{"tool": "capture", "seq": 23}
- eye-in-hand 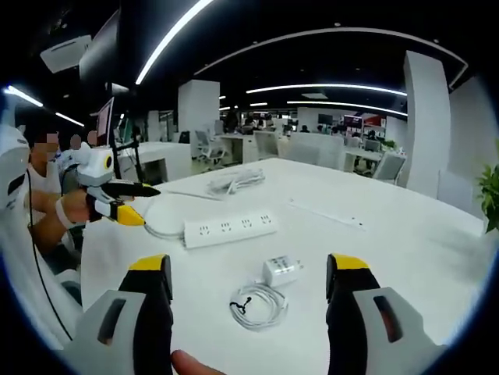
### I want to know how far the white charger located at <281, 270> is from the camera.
About 21.1cm.

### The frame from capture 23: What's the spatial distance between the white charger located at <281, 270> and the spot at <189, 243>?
About 18.1cm.

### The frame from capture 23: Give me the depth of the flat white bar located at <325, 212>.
About 43.3cm.

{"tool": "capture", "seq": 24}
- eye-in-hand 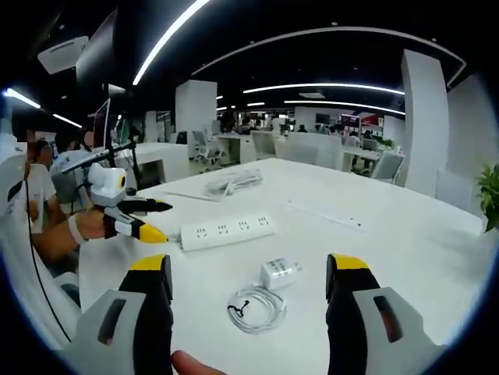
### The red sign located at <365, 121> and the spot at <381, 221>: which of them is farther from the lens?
The red sign located at <365, 121>.

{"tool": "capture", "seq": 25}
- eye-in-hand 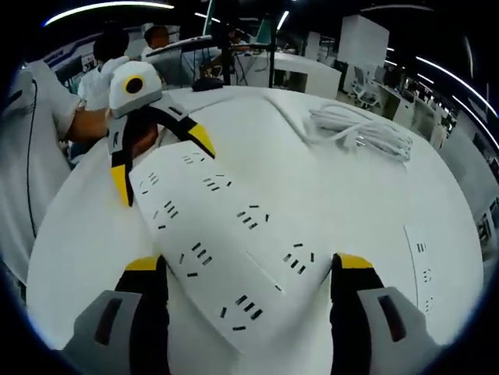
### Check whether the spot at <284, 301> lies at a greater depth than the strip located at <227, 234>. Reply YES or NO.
NO.

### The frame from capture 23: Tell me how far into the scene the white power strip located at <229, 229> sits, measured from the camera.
About 32.5cm.

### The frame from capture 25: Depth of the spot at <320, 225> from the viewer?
About 14.7cm.

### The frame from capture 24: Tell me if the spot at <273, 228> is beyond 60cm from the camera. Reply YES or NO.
NO.

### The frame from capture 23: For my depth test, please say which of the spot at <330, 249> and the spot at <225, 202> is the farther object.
The spot at <225, 202>.

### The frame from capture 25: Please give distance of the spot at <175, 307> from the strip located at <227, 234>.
About 7.7cm.

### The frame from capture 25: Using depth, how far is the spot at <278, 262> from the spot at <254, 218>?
About 3.7cm.

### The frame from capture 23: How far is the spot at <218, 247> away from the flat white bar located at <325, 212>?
About 31.1cm.

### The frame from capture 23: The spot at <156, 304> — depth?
About 5.8cm.

